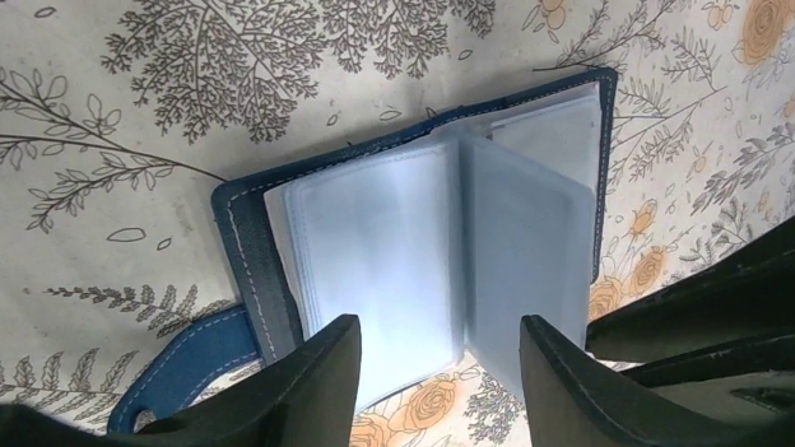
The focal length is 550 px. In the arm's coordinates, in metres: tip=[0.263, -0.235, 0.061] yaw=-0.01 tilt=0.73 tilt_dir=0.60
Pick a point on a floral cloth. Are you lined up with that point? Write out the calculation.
Floral cloth: at (138, 66)
Spot straight below the gripper: (367, 260)
Error right in the image ≈ -0.052 m
Error up in the image ≈ 0.064 m
Image right, in the arm's axes = (cos(yaw), sin(yaw)) = (cos(-0.01), sin(-0.01)) = (1.000, -0.010)
Image up, in the arm's axes = (-sin(yaw), cos(yaw)) = (0.010, 1.000)
Move = error right · image right + error up · image up = -0.052 · (1.000, -0.010) + 0.064 · (0.010, 1.000) = (-0.051, 0.065) m
Goal = tip + move = (0.263, -0.235) + (-0.051, 0.065) = (0.212, -0.170) m
Distance to move = √((-0.051)² + 0.065²) = 0.083 m
Lined up (within 0.02 m)? 0.083 ≥ 0.02, so no
